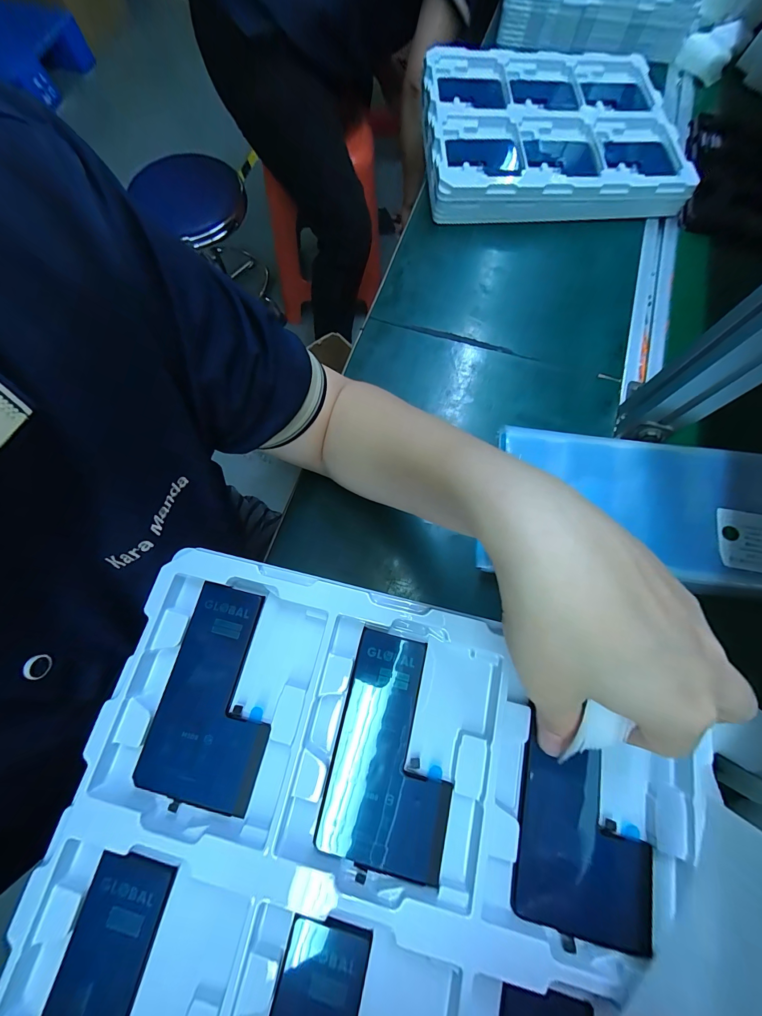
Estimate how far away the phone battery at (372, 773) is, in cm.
18.4
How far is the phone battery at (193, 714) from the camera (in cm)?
19.6
